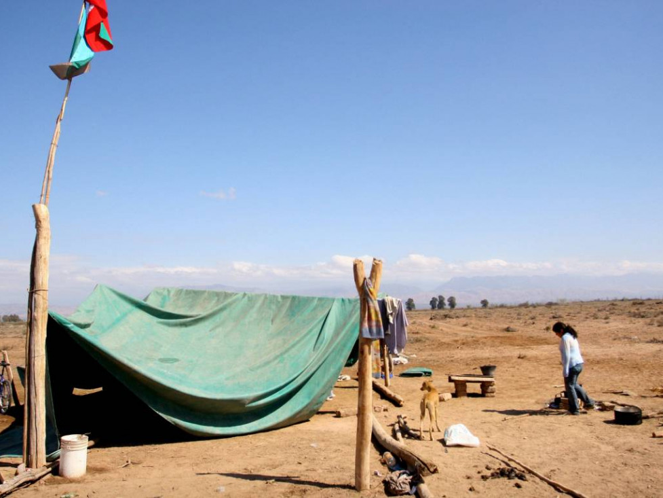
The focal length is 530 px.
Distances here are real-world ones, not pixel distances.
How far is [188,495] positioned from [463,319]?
106 feet

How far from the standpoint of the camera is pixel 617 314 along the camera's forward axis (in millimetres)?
32627

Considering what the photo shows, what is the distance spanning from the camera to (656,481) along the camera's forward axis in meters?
5.79

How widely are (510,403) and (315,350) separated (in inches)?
161

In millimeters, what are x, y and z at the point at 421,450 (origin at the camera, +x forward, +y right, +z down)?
(7148, 1212, 2708)

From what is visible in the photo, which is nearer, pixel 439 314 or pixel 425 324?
pixel 425 324

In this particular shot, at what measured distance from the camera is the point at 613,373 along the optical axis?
13.4 m

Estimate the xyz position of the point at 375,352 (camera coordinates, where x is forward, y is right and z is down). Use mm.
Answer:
(11688, 968, 2265)

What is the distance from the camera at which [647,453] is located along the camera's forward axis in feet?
22.1

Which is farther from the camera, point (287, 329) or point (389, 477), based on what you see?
point (287, 329)

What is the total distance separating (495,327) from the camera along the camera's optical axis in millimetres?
29653

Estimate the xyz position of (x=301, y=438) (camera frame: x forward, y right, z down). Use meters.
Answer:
(8.17, -0.46, 2.90)

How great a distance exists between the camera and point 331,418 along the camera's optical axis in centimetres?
959

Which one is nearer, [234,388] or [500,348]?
[234,388]

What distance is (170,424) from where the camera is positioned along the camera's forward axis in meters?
8.21

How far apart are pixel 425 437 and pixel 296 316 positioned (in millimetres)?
3924

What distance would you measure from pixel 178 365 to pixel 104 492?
3.05 meters

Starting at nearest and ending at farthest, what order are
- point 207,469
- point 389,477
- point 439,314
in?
point 389,477 < point 207,469 < point 439,314

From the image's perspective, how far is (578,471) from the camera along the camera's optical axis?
6211 mm

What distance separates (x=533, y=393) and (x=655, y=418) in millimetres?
3064

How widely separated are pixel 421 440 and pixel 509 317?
104ft

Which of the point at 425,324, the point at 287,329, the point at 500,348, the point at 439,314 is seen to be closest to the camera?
the point at 287,329

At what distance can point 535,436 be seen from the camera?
784 centimetres
